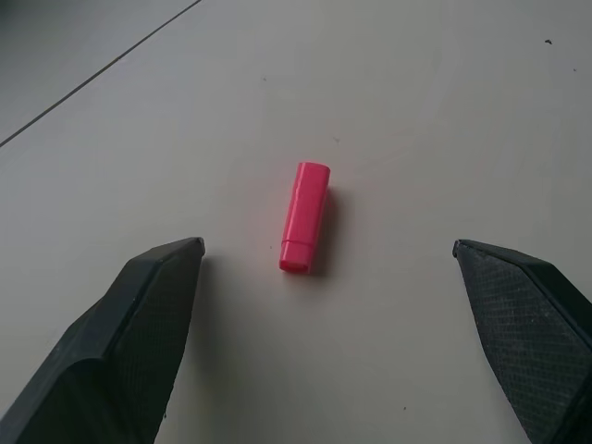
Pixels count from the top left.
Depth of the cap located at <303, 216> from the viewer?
0.100 meters from the camera.

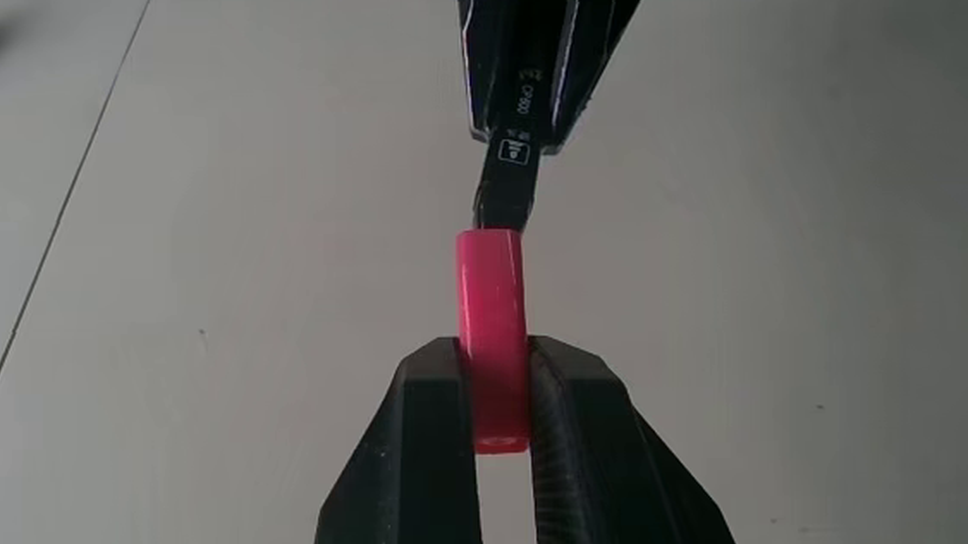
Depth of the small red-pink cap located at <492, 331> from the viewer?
0.095 meters from the camera.

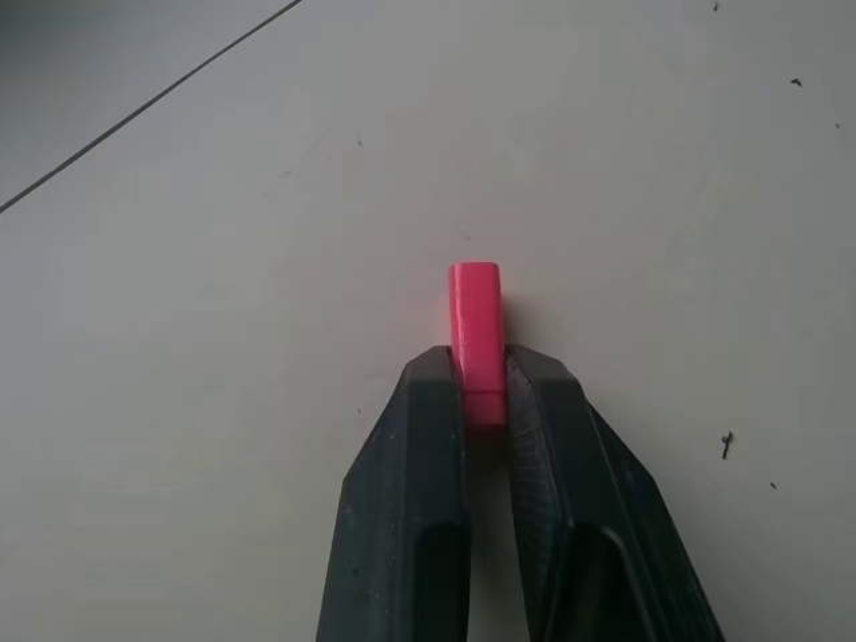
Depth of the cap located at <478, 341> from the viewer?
0.095 meters from the camera.

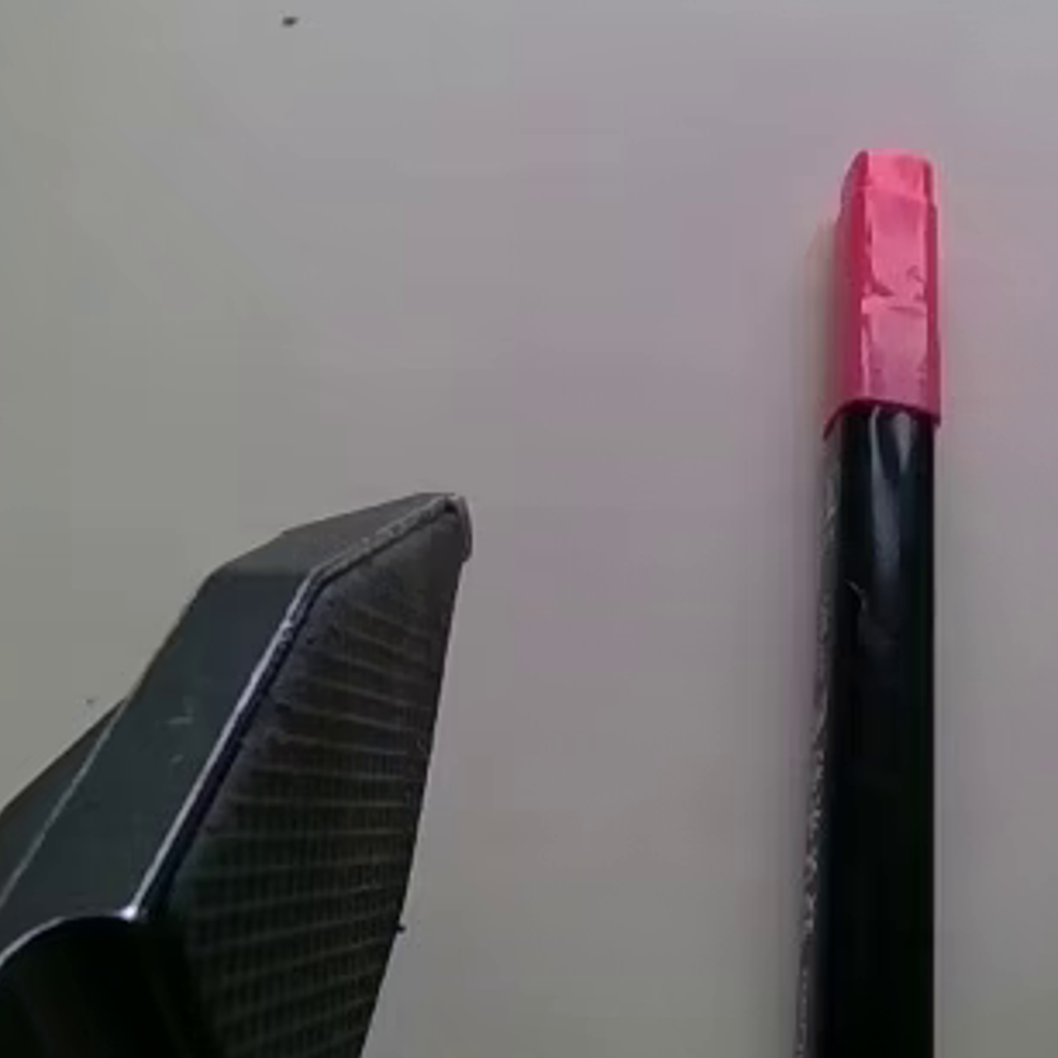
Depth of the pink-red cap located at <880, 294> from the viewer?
0.137 meters from the camera.

